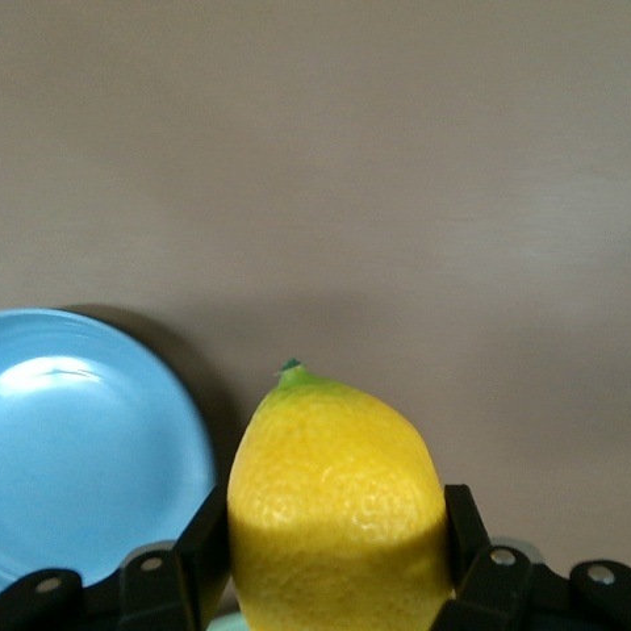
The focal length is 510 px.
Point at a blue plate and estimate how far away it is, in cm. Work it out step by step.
Pixel: (70, 455)
Edge pixels: (82, 316), (82, 576)
Apparent size = 576 - 316 = 260 px
Physical size ≈ 15.5 cm
Depth = focal length · physical size / apparent size = 510 · 15.5 / 260 = 30.4 cm
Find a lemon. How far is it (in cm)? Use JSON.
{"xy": [337, 506], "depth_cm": 12.0}
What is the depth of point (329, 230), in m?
0.300
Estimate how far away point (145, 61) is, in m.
0.293
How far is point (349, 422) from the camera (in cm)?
13.6
